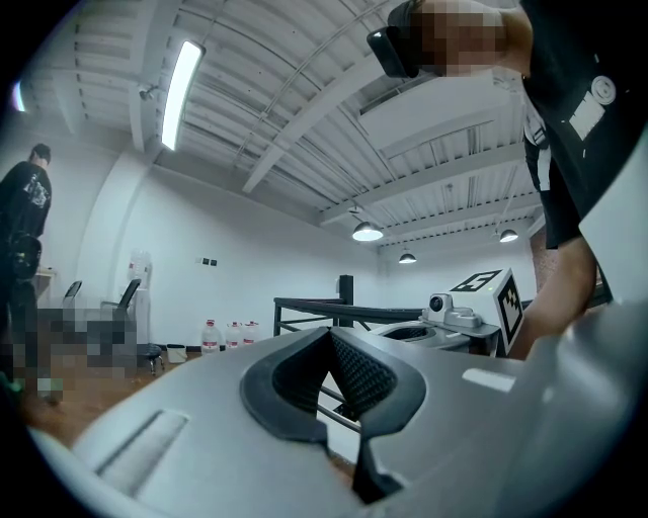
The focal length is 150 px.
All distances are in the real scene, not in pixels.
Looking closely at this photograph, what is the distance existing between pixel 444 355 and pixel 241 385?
0.098 meters

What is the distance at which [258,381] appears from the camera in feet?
0.168

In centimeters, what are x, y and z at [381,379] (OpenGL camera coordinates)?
(2.8, -6.0, -6.1)

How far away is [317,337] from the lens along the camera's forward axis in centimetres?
9.2

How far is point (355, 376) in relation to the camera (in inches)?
3.03

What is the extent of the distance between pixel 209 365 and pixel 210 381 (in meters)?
0.012

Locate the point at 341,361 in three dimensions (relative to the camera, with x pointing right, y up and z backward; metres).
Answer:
(0.012, -0.070, -0.091)

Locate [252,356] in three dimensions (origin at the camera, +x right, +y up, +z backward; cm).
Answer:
(-3.7, -5.2, -6.8)

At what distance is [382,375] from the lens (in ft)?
0.199

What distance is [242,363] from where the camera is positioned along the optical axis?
6.1 centimetres

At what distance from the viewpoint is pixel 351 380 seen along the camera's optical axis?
0.263ft

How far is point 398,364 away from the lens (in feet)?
0.197

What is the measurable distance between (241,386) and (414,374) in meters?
0.074

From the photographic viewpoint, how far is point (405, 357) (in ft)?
0.210

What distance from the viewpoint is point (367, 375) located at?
69 mm
